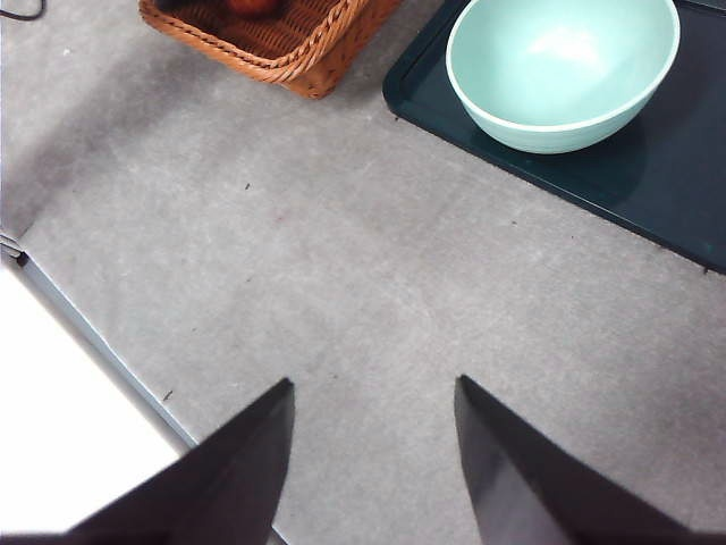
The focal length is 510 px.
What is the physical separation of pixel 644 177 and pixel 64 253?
425mm

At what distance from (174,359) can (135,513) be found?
0.298 m

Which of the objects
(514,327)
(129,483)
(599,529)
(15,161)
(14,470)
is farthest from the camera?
(15,161)

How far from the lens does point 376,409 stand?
0.972ft

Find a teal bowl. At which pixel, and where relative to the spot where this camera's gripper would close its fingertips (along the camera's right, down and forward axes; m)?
(562, 67), offset (0.123, -0.162, 0.212)

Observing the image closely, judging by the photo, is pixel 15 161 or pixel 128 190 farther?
pixel 15 161

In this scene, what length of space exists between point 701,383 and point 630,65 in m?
0.183

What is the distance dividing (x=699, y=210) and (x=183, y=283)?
33.0 centimetres

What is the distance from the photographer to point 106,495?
0.325m

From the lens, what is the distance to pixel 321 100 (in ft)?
1.293

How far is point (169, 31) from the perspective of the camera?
1.270 ft

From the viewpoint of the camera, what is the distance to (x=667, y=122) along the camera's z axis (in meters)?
0.306

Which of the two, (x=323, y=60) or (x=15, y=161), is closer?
(x=323, y=60)

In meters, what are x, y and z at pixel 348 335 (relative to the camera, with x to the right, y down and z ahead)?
(-0.014, 0.040, 0.318)

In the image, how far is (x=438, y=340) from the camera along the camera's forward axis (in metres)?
0.300

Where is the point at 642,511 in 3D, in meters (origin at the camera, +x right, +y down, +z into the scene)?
(0.037, 0.033, 0.070)

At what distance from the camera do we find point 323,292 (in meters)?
0.334

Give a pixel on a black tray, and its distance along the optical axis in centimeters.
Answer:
(682, 193), 28.7 centimeters

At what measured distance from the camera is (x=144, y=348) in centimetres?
36.0
